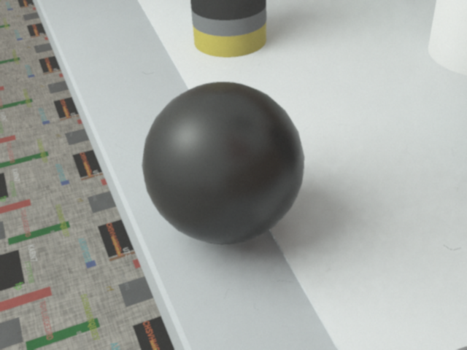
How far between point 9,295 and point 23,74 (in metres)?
0.837

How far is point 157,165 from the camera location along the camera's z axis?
22.7cm

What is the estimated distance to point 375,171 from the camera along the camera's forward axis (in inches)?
11.62

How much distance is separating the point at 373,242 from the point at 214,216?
76mm

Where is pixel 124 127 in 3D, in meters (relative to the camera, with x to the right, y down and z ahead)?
(-0.061, -0.026, 0.338)

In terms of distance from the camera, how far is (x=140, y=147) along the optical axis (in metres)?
0.322

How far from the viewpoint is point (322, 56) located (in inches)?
15.46

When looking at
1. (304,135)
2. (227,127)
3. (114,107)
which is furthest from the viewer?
(114,107)

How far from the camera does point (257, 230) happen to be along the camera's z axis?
0.235m

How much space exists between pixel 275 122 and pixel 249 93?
16 millimetres

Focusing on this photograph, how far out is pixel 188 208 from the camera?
0.224 meters

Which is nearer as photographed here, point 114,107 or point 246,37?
point 114,107

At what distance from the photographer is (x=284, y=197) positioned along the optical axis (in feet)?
0.757

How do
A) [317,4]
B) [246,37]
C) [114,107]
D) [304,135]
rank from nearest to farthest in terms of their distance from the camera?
[304,135] → [114,107] → [246,37] → [317,4]

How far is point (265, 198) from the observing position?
22.4cm

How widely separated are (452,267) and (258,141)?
0.097 metres

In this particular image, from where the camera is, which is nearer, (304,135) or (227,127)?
(227,127)

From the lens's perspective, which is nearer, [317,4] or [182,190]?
[182,190]

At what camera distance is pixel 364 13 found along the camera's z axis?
0.444m

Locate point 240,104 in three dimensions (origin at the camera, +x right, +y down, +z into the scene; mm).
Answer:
(3, -26, 225)

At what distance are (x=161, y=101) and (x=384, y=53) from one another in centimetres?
14.9

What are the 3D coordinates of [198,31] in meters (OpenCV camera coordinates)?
(-0.023, -0.094, 0.397)

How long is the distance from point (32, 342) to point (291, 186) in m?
0.862
